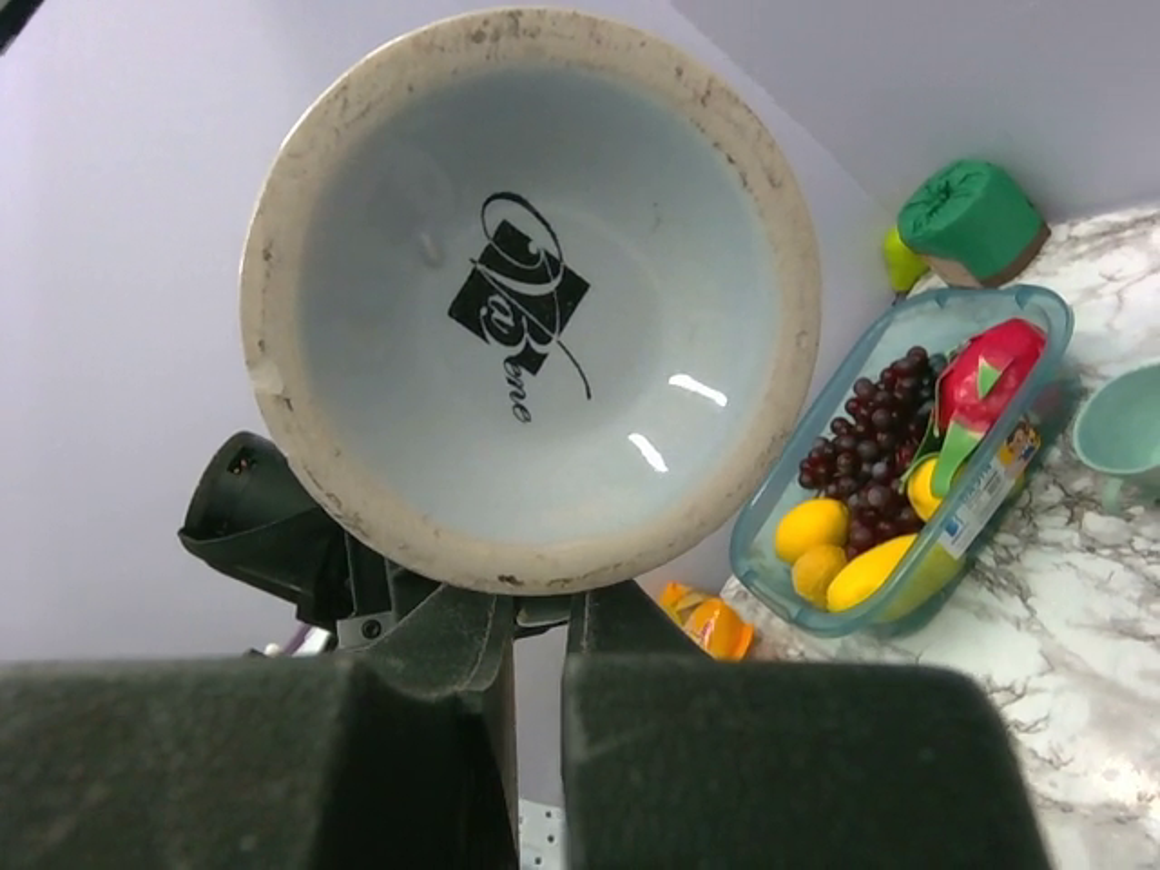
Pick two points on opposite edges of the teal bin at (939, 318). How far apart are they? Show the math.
Physical size: about 36.7 cm
Opposite edges: (796, 623), (1027, 285)
Size in pixels = sqrt((1027 - 796)^2 + (623 - 285)^2) = 409 px
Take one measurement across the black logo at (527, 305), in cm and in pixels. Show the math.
Physical size: about 1.7 cm
Opposite edges: (479, 337), (576, 274)
Size in pixels = sqrt((576 - 479)^2 + (337 - 274)^2) = 116 px
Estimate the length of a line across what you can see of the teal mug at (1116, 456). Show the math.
Physical size: about 10.3 cm
Opposite edges: (1116, 377), (1116, 512)
Size in pixels = 512 - 377 = 135 px
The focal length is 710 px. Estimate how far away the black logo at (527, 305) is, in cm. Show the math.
Distance = focal length * physical size / size in pixels = 710 * 1.7 / 116 = 10.4 cm
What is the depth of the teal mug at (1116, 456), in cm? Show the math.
Distance = focal length * physical size / size in pixels = 710 * 10.3 / 135 = 54.2 cm
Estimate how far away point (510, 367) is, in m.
0.105
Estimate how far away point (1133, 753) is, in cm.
44.1
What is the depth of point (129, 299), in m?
0.678
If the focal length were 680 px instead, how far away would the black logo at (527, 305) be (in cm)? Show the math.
Distance = focal length * physical size / size in pixels = 680 * 1.7 / 116 = 10.0 cm
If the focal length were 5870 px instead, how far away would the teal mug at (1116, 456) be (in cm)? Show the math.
Distance = focal length * physical size / size in pixels = 5870 * 10.3 / 135 = 447.9 cm
